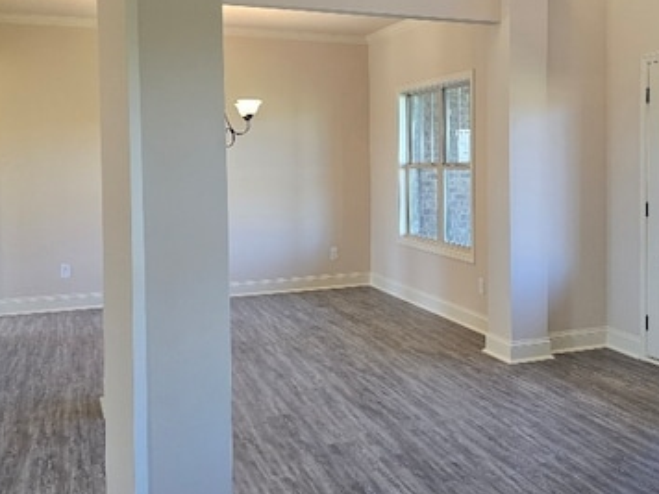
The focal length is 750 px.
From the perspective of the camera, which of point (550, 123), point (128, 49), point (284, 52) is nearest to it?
point (128, 49)

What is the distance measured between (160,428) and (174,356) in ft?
0.80

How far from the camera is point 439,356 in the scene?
18.1 feet

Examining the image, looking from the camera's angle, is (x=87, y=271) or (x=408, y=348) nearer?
(x=408, y=348)

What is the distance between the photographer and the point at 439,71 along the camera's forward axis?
6.61 m

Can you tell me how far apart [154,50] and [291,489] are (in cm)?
199

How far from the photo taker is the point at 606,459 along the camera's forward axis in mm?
3542

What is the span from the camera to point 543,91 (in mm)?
5203

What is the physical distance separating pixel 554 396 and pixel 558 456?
922mm

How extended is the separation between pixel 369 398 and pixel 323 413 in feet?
1.16

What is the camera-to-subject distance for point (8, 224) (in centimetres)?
732

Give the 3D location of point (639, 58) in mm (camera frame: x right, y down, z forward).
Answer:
(2208, -1342, 5044)

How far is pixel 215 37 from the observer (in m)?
2.60

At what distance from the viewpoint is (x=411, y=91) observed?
7.25 metres

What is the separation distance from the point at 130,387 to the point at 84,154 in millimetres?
5270

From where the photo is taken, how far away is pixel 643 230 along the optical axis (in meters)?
5.13

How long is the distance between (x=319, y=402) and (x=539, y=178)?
2200 mm

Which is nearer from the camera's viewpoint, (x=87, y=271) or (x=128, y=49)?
(x=128, y=49)

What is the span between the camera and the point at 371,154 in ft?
27.5

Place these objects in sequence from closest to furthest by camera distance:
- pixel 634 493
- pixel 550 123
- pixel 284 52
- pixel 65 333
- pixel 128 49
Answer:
pixel 128 49, pixel 634 493, pixel 550 123, pixel 65 333, pixel 284 52

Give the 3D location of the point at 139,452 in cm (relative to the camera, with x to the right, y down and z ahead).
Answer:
(-61, 67, 265)

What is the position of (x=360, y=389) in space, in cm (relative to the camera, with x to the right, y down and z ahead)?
(21, 89, 484)

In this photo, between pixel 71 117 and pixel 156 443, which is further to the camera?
pixel 71 117
